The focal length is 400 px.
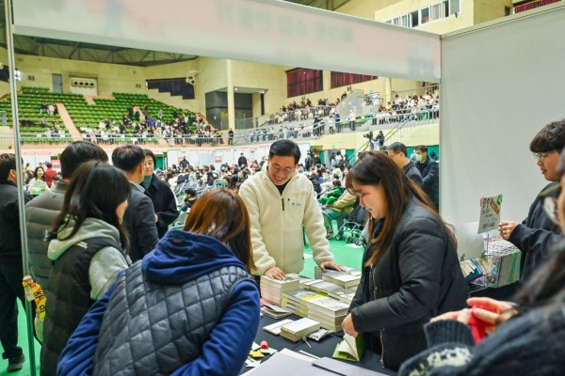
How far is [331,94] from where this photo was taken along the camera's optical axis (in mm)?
23297

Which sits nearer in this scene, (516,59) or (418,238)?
(418,238)

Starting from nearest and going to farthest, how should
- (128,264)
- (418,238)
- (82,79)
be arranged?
(418,238) < (128,264) < (82,79)

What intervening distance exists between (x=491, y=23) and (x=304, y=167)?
11894 mm

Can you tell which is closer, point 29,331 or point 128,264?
point 128,264

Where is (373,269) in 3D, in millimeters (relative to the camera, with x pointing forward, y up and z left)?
(1392, -282, -314)

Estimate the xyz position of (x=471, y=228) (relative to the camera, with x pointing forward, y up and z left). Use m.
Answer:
(2.37, -0.24, -1.11)

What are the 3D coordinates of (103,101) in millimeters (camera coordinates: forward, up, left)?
(24766, 5365, 11048)

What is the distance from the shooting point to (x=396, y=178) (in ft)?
4.47

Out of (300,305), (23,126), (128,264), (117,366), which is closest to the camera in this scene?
(117,366)

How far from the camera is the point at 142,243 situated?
7.52 feet

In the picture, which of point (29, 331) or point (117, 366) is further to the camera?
point (29, 331)

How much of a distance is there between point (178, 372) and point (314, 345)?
29.8 inches

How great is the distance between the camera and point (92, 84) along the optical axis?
83.4ft

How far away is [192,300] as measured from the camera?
906 millimetres

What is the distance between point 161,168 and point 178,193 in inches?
299

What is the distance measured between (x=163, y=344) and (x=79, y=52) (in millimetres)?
29413

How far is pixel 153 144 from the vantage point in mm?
19094

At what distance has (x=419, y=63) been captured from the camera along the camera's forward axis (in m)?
2.99

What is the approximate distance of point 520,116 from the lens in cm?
294

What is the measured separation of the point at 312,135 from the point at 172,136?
21.9 ft

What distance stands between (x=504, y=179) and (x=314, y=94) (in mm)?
22214

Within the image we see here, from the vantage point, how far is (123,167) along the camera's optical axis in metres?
2.52
